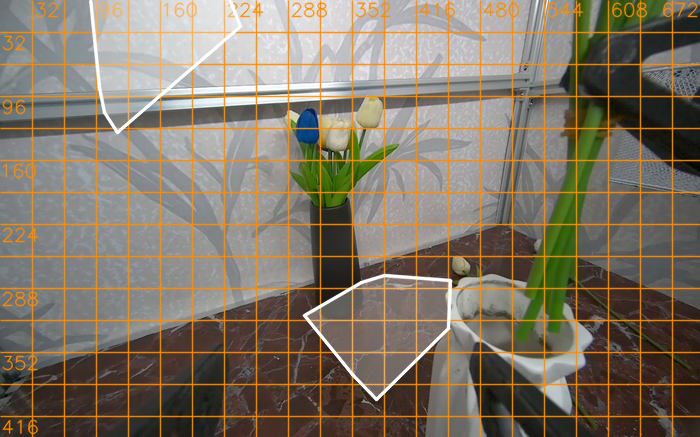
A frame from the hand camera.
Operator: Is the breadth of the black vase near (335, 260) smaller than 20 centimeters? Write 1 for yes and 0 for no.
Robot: 1
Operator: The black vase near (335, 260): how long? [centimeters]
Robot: 21 centimeters
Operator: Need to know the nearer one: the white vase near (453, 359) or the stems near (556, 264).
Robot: the stems
